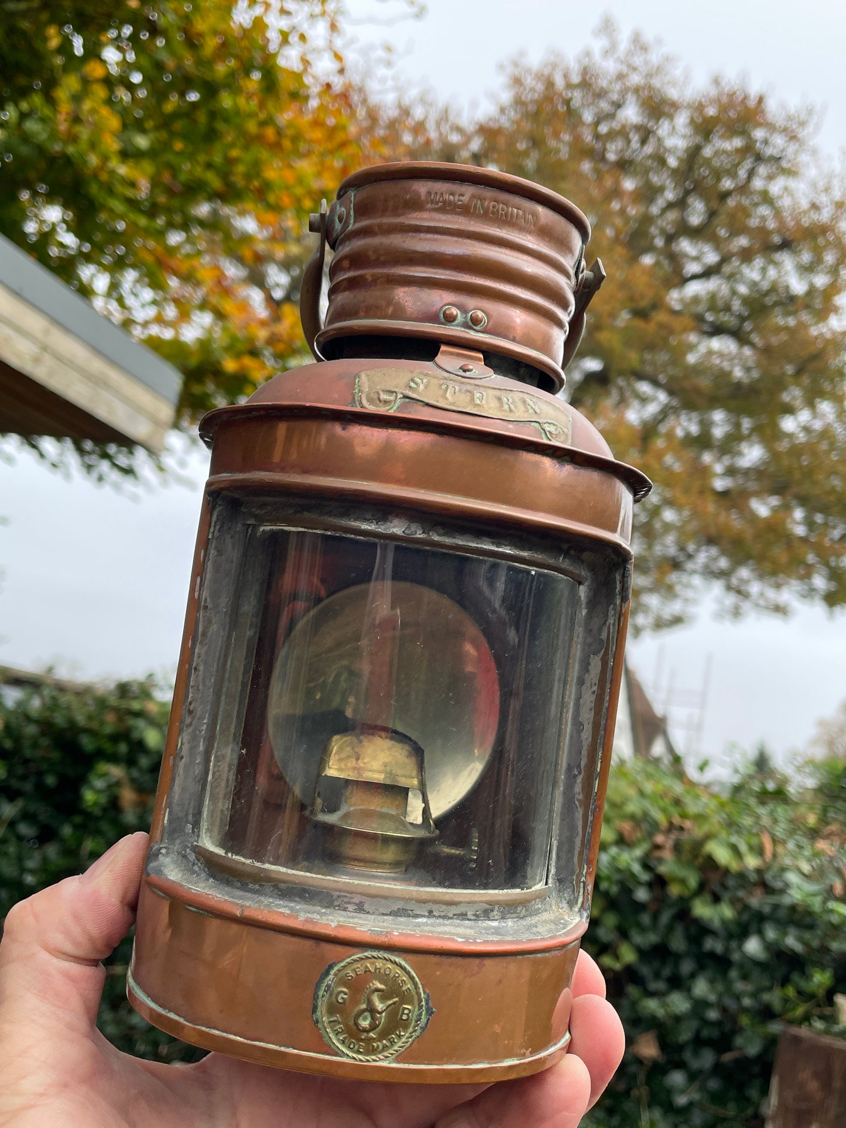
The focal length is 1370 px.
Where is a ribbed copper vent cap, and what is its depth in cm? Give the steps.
Position in the image: (456, 263)
Endpoints: (314, 227), (598, 283)
Size in the image = sqrt((598 - 314)^2 + (283 - 227)^2) = 289 px
Physical size: about 7.7 cm
Distance from the camera = focal length * physical size / size in the image = 1370 * 7.7 / 289 = 36.5 cm
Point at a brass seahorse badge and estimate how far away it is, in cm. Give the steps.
Position in the image: (370, 1006)
Endpoints: (315, 1003), (431, 1010)
Size in the image = sqrt((431 - 315)^2 + (1010 - 1003)^2) = 116 px
Physical size: about 2.7 cm
Distance from the camera = focal length * physical size / size in the image = 1370 * 2.7 / 116 = 31.9 cm
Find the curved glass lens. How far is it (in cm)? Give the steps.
Position in the image: (389, 716)
Endpoints: (199, 849), (575, 588)
Size in the image = sqrt((575 - 199)^2 + (849 - 588)^2) = 458 px
Physical size: about 11.7 cm
Distance from the camera = focal length * physical size / size in the image = 1370 * 11.7 / 458 = 35.0 cm
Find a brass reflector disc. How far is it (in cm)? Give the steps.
Position in the image: (418, 688)
Endpoints: (274, 677), (497, 699)
Size in the image = sqrt((497 - 274)^2 + (699 - 677)^2) = 224 px
Physical size: about 5.7 cm
Distance from the camera = focal length * physical size / size in the image = 1370 * 5.7 / 224 = 34.9 cm
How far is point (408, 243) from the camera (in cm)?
36.4
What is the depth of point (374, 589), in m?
0.35
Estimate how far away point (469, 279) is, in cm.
36.2
